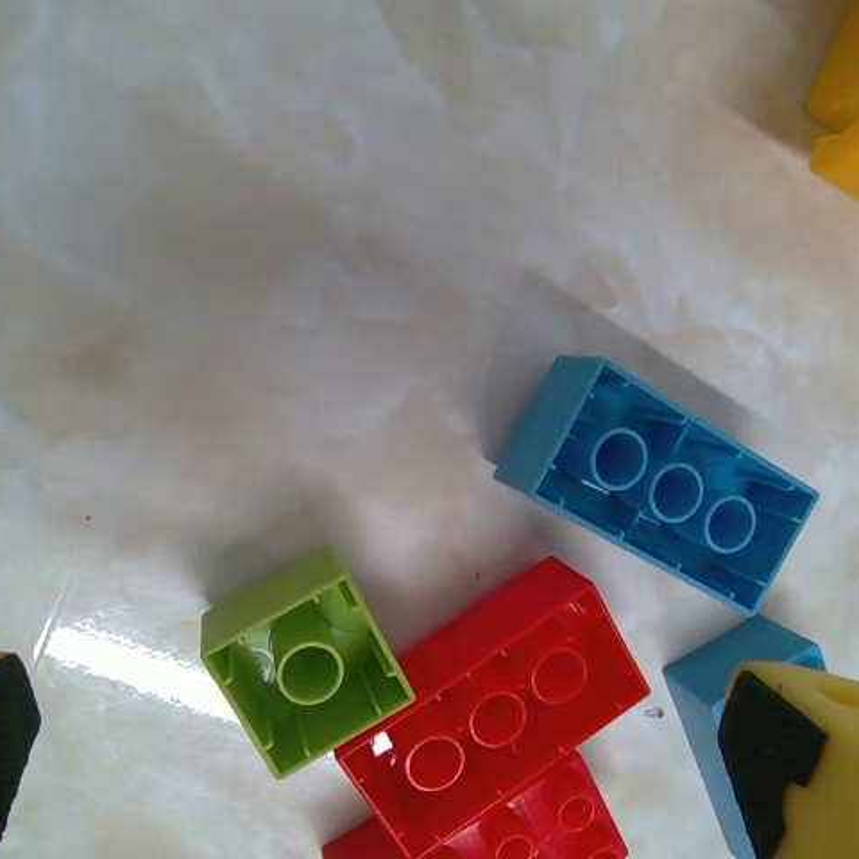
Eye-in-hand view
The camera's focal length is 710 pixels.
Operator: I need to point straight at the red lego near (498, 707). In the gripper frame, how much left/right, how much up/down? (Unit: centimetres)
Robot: In the gripper's own frame, pointing the fingers straight at the red lego near (498, 707) calls for a shift of 2.7 cm right and 4.8 cm down.
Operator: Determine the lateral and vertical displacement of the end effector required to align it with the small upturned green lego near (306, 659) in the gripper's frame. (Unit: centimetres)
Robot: Move the gripper 1.4 cm left and 3.3 cm down.
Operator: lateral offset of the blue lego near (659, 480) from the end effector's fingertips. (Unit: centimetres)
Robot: Around 6.2 cm right.
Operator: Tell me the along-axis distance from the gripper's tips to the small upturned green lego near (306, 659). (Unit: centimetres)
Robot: 4.1 cm ahead.
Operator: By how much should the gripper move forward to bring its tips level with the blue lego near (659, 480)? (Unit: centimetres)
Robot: 6.5 cm more.
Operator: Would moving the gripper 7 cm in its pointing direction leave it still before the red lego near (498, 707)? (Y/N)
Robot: N.
